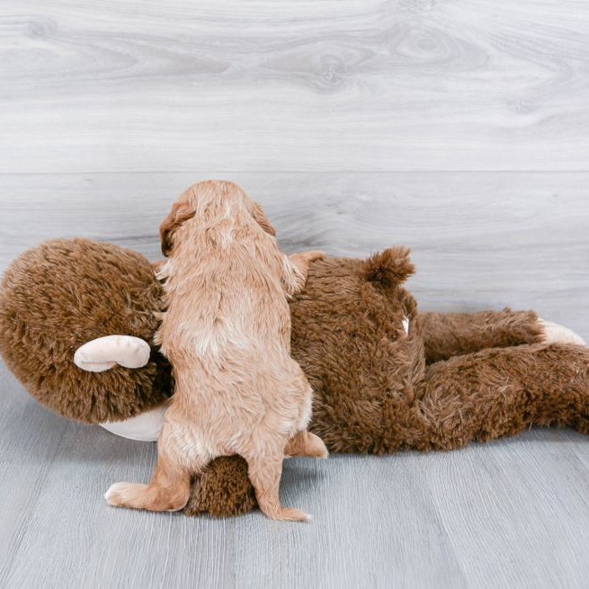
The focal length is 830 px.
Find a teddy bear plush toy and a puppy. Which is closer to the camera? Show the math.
Teddy bear plush toy: at (337, 351), depth ~ 72.8 cm
Puppy: at (227, 351), depth ~ 65.5 cm
Compare the depths: 65.5 < 72.8
Closer to the camera: puppy
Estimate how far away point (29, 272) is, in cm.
70.0
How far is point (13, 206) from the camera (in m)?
0.852
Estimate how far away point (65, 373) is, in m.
0.687
